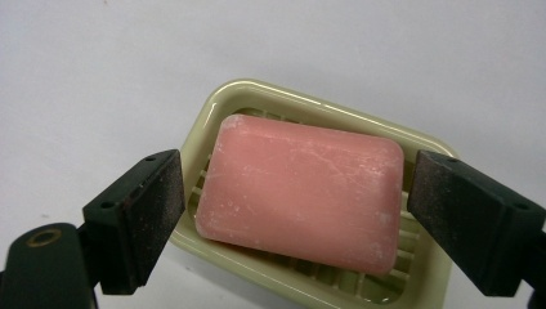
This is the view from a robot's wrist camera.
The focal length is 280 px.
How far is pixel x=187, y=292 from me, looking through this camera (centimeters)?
14.0 centimeters
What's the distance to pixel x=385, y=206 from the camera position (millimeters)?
103 millimeters
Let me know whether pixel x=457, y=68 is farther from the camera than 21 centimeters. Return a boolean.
false
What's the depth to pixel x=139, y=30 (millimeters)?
194 millimeters
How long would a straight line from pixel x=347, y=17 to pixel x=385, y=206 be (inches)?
5.4 inches
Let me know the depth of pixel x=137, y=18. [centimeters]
19.8 centimeters
